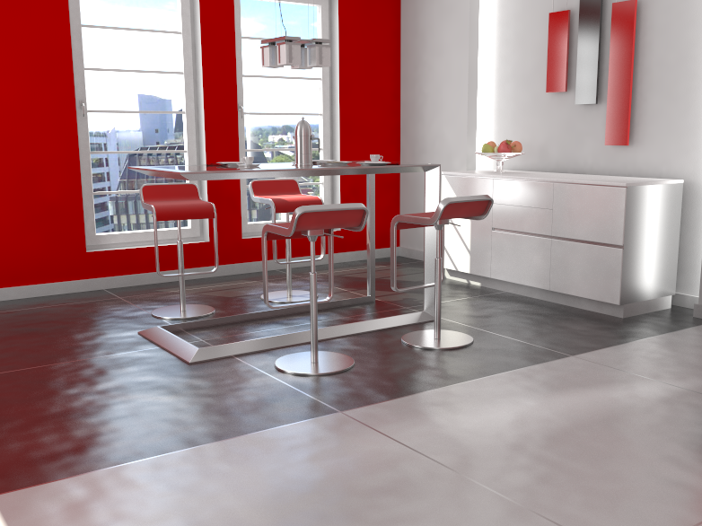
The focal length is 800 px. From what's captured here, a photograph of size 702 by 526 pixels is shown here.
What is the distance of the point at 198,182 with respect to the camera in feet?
22.0

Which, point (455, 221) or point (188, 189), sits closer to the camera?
point (188, 189)

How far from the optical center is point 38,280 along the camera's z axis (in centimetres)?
598

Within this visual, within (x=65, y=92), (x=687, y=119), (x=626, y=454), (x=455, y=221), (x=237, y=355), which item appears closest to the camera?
(x=626, y=454)

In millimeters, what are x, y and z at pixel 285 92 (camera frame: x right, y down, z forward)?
(-567, -1487, 7041)

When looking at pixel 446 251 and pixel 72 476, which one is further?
pixel 446 251

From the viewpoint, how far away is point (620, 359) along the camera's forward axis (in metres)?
4.21

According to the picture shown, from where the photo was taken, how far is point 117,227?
638 cm

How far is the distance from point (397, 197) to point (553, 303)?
2.51 metres

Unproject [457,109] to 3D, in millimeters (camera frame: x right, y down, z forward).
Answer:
(925, -1328, 6926)

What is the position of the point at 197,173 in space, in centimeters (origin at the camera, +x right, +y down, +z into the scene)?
(-78, -45, 409)

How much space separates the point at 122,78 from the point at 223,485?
433 cm

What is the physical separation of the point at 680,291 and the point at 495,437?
9.65 ft

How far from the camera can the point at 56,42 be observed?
19.2 feet

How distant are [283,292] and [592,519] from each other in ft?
12.5

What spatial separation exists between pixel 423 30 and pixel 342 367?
415 centimetres

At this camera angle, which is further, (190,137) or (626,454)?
(190,137)

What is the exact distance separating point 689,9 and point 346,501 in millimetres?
4247

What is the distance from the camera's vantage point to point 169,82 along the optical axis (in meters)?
6.46

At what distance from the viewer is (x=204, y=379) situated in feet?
13.0

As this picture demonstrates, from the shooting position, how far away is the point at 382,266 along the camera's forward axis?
23.7 ft

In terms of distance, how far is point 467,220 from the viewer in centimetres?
625

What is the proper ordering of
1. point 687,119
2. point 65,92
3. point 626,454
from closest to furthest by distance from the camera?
point 626,454 → point 687,119 → point 65,92
